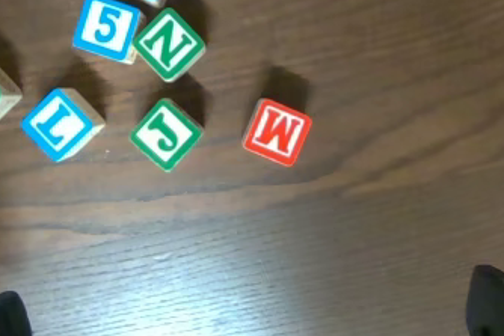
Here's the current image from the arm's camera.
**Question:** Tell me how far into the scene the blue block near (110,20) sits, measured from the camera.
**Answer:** 26.5 centimeters

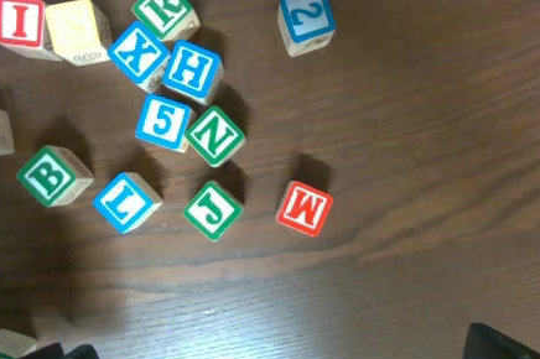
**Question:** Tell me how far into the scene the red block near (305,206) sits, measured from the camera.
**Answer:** 27.1 centimeters

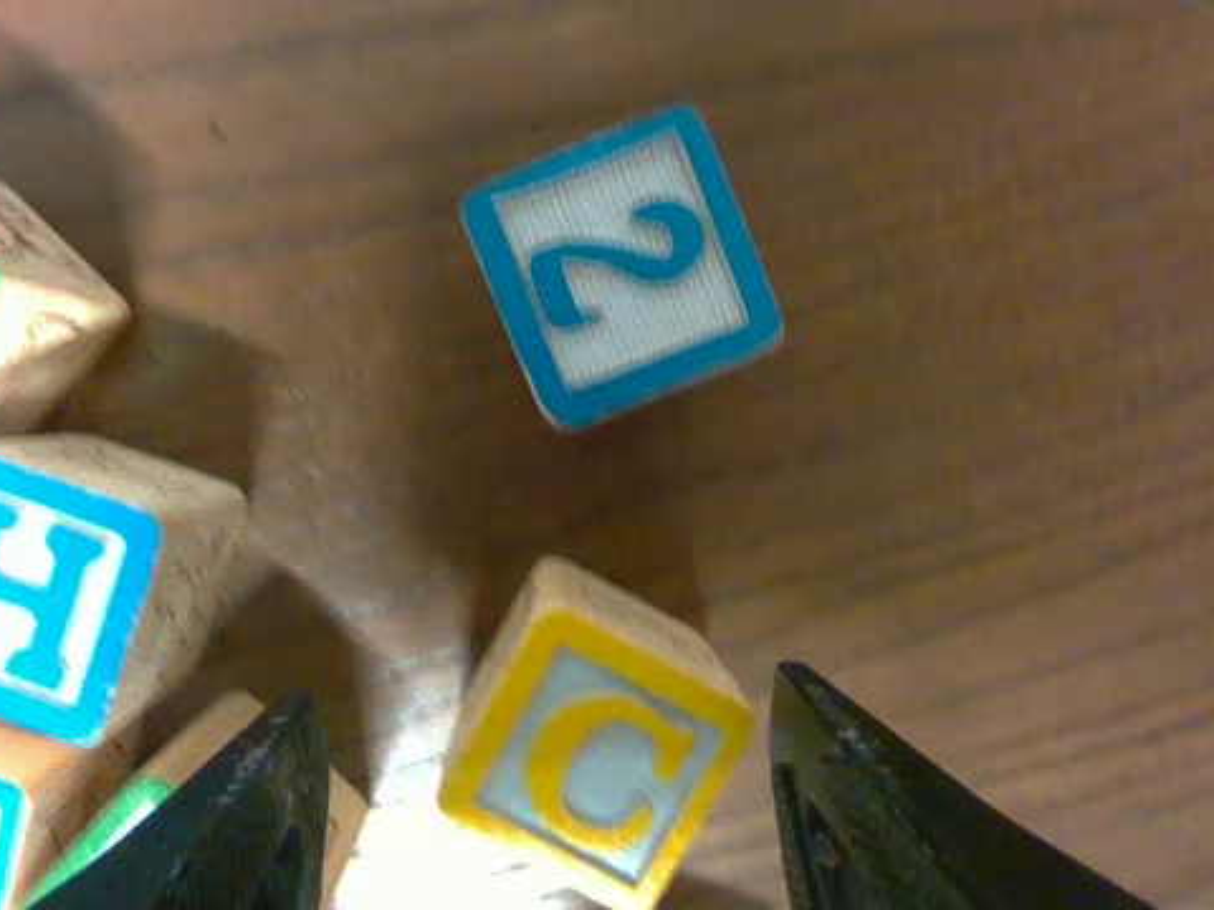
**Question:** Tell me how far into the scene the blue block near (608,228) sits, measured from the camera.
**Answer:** 9.5 centimeters

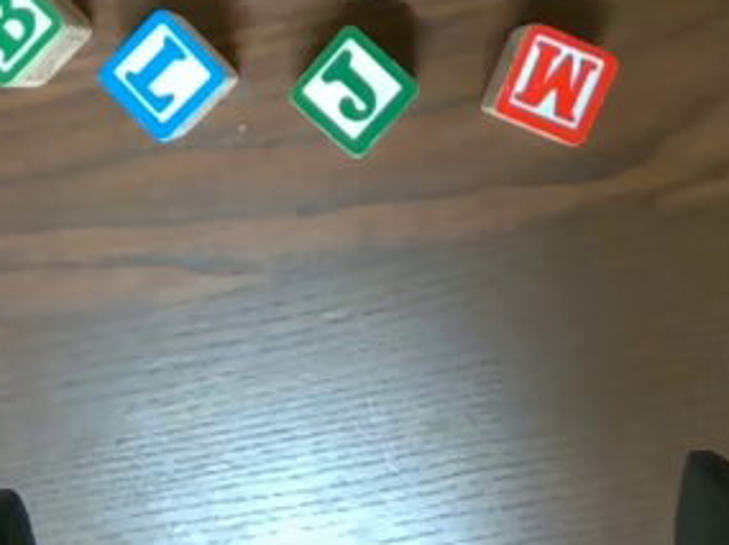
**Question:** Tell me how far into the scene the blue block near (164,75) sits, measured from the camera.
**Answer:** 25.9 centimeters

